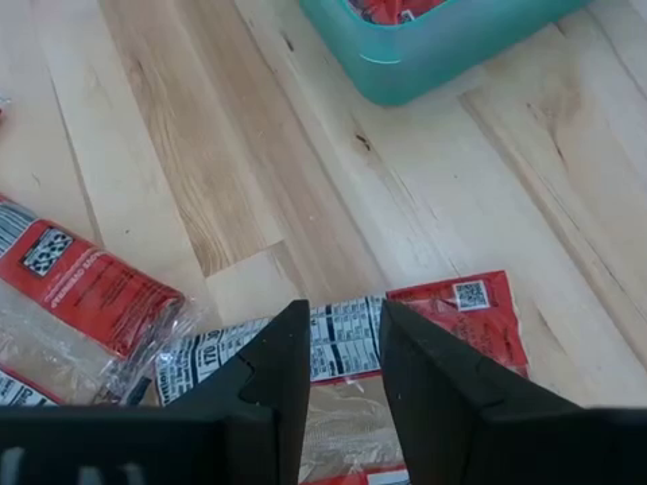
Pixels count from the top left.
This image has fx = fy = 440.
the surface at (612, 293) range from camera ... 18.6 centimetres
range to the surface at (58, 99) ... 26.3 centimetres
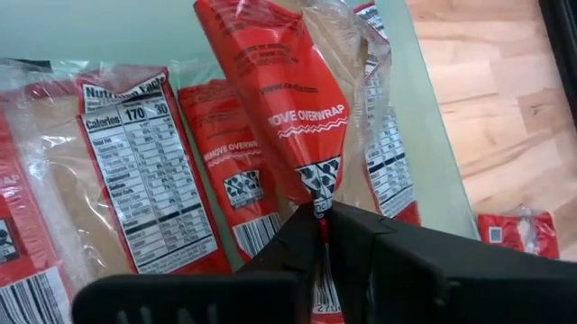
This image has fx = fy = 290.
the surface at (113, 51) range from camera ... 16.1 centimetres
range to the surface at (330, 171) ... 9.8 centimetres
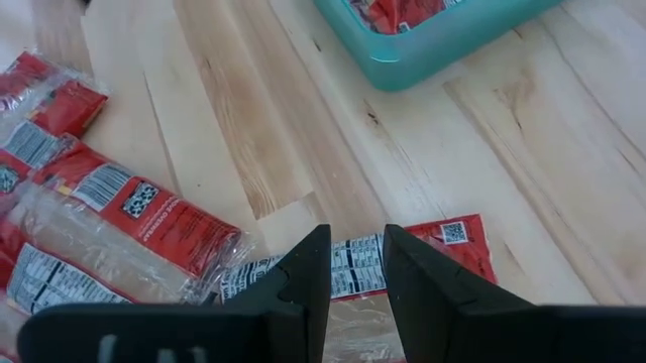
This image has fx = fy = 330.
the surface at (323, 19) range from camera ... 26.2 centimetres
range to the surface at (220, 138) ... 24.4 centimetres
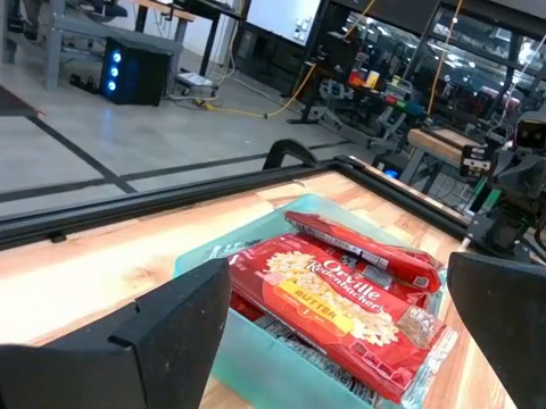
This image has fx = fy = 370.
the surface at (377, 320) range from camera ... 25.9 centimetres
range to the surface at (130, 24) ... 276.1 centimetres
